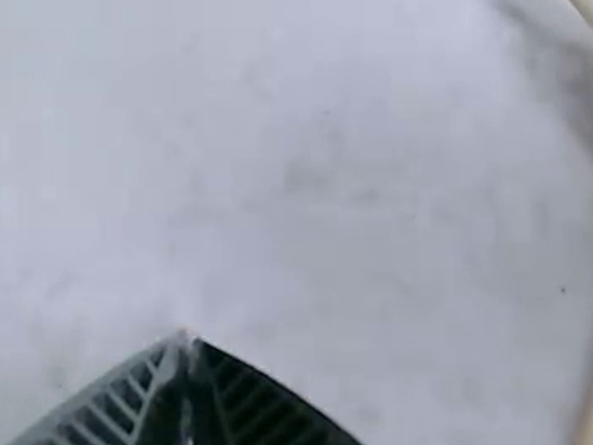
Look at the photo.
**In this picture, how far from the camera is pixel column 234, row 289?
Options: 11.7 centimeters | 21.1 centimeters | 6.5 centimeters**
21.1 centimeters

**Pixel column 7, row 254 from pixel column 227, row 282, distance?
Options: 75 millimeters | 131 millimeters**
75 millimeters

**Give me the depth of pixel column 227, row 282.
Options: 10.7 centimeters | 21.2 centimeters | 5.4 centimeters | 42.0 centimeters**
21.2 centimeters

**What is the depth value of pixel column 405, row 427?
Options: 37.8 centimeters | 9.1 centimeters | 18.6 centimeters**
18.6 centimeters

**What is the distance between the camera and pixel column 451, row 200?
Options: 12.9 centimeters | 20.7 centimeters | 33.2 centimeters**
20.7 centimeters

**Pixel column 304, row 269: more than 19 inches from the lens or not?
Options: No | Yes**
No

